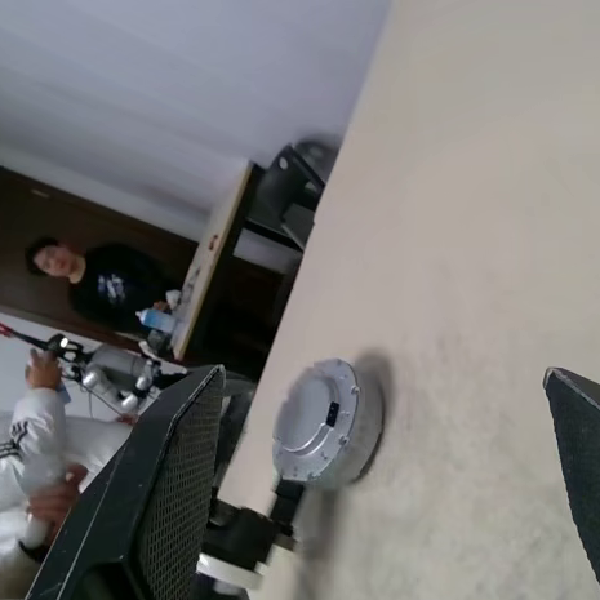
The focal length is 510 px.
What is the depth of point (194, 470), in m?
0.082
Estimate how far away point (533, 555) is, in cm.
20.5
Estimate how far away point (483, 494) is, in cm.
24.2
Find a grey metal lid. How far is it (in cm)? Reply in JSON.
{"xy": [315, 420], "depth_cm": 35.0}
